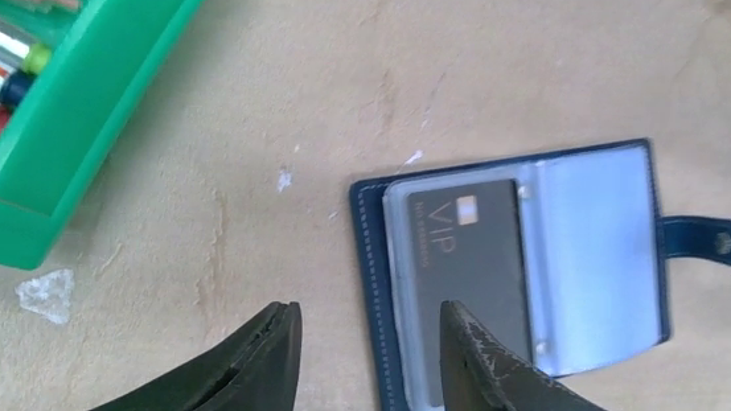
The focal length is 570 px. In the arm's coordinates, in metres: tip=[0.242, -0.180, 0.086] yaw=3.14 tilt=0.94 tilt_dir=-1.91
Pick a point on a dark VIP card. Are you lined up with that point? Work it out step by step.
Dark VIP card: pixel (465, 226)
Spot straight below the gripper: (298, 291)
Gap right in the image ~ 0.064 m
Gap up in the image ~ 0.025 m
Image right, in the arm's axes = (cos(yaw), sin(yaw)) = (cos(3.14), sin(3.14)) = (-1.000, 0.002)
Image up, in the arm's axes = (-sin(yaw), cos(yaw)) = (-0.002, -1.000)
Move = gap right * image right + gap up * image up = 0.064 * (-1.000, 0.002) + 0.025 * (-0.002, -1.000) = (-0.064, -0.025) m
New position = tip + move = (0.242, -0.180) + (-0.064, -0.025) = (0.178, -0.205) m
Length of the move = sqrt((-0.064)**2 + (-0.025)**2) = 0.069 m
Lined up (within 0.02 m)? 0.069 >= 0.02, so no
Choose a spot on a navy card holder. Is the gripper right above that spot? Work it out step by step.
Navy card holder: pixel (536, 238)
Spot straight below the gripper: (298, 291)
Gap right in the image ~ 0.100 m
Gap up in the image ~ 0.020 m
Image right, in the arm's axes = (cos(yaw), sin(yaw)) = (cos(3.14), sin(3.14)) = (-1.000, 0.002)
Image up, in the arm's axes = (-sin(yaw), cos(yaw)) = (-0.002, -1.000)
Move = gap right * image right + gap up * image up = 0.100 * (-1.000, 0.002) + 0.020 * (-0.002, -1.000) = (-0.100, -0.020) m
New position = tip + move = (0.242, -0.180) + (-0.100, -0.020) = (0.142, -0.200) m
Length of the move = sqrt((-0.100)**2 + (-0.020)**2) = 0.102 m
Lined up (within 0.02 m)? 0.102 >= 0.02, so no
